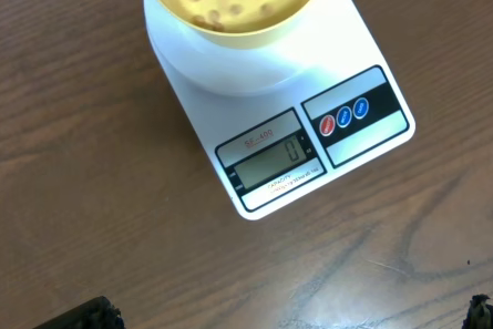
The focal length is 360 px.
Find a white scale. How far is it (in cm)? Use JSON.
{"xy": [294, 103], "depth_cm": 26.8}
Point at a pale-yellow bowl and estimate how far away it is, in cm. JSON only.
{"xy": [256, 32], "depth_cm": 20.8}
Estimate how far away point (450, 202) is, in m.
0.287
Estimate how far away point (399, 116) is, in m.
0.273
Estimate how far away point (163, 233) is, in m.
0.284
